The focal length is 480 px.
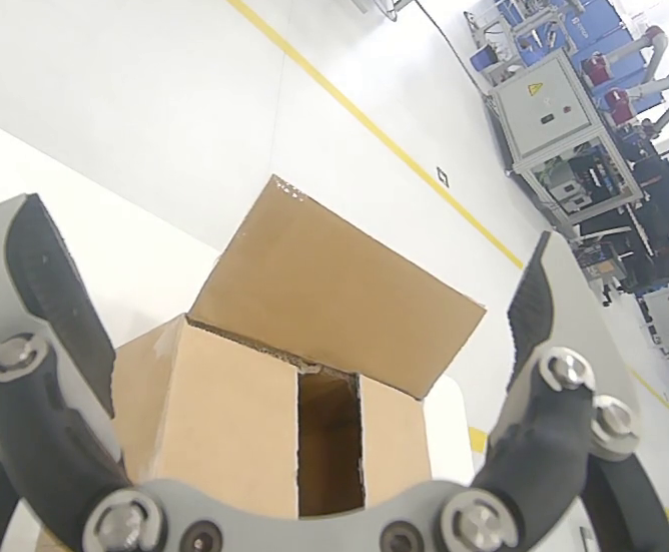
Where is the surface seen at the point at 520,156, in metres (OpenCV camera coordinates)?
(1.789, -1.141, 4.548)

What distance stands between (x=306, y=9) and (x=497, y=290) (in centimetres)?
210.4

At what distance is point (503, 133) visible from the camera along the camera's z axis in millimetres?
5096

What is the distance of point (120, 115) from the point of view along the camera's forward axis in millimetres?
1317

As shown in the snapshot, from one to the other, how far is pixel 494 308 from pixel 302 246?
2.870m

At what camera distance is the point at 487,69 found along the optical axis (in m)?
5.274

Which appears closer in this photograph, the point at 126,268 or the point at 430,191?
the point at 126,268

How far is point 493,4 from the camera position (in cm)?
606.4

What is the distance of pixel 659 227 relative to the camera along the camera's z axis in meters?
5.065

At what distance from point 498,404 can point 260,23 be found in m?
2.243

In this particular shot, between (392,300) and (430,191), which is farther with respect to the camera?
(430,191)

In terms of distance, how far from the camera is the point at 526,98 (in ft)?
15.398

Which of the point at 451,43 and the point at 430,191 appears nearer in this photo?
the point at 430,191

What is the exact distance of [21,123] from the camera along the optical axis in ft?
3.558

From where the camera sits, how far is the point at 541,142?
4459 millimetres

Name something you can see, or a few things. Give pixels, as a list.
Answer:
- box (305, 381)

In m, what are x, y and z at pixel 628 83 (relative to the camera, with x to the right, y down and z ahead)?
(3.096, -1.997, 4.832)

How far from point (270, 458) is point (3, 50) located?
128.5 cm
